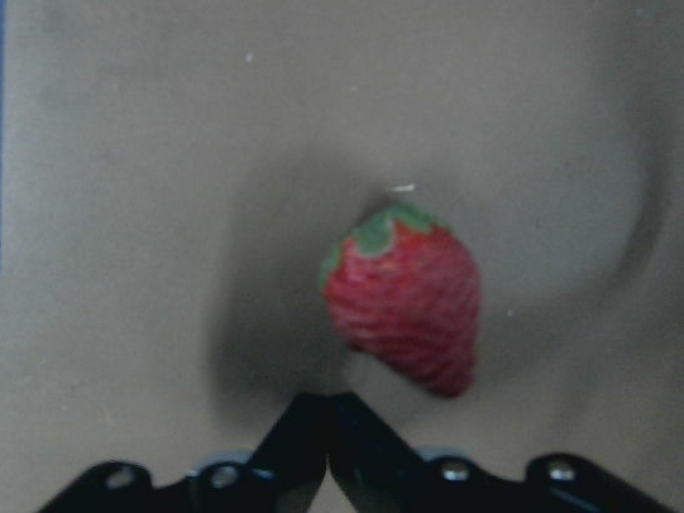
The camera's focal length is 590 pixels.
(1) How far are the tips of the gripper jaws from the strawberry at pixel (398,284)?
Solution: 0.056 m
